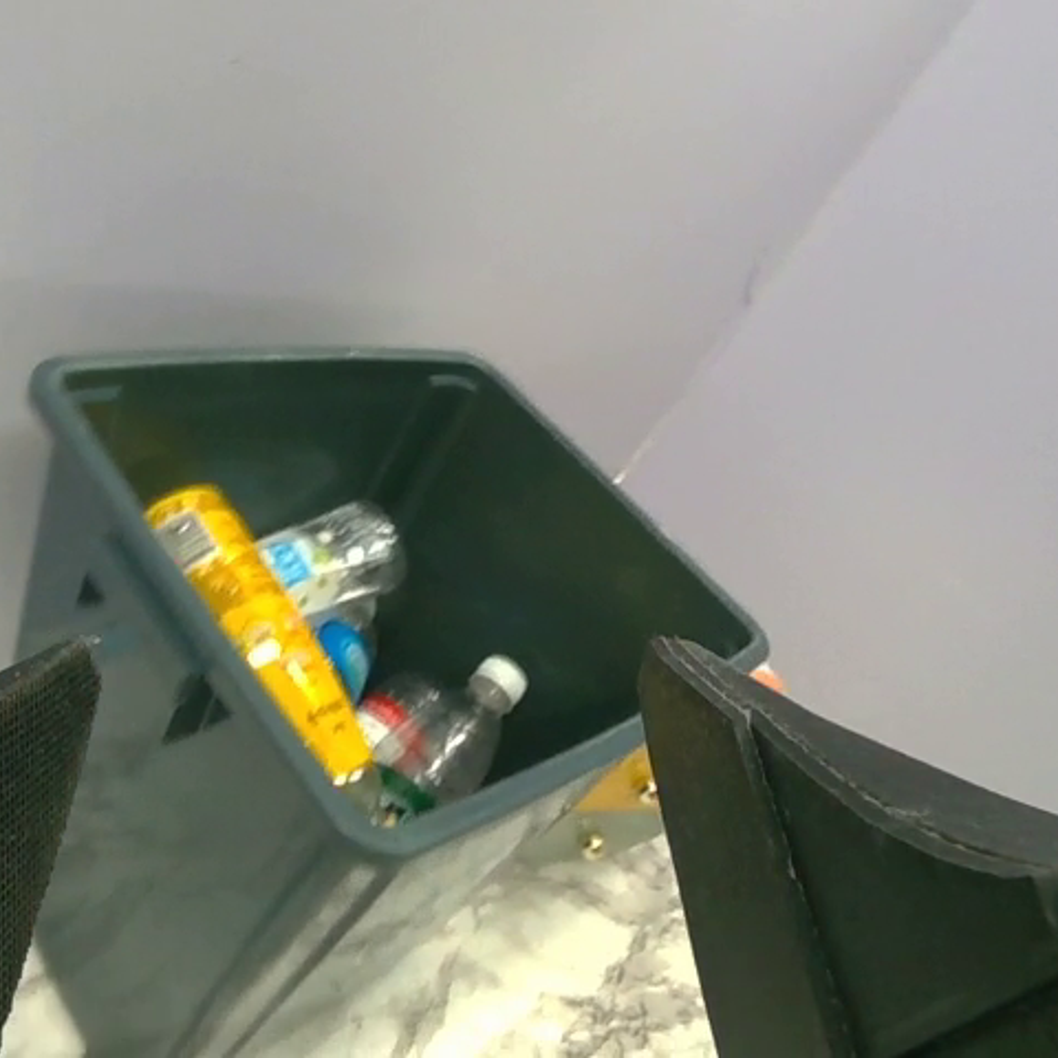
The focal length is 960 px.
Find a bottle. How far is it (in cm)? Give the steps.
Pixel: (206, 538)
Edges: (173, 491), (375, 778)
Apparent size = √((375 - 173)² + (778 - 491)²) = 351 px
Actual size ≈ 18.1 cm
Distance from the camera = focal length × actual size / apparent size = 960 × 18.1 / 351 = 49.5 cm
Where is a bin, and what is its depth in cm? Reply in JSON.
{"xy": [236, 902], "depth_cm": 38.3}
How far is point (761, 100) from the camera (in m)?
0.70
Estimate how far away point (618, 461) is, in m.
1.01
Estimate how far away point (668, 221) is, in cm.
74.3
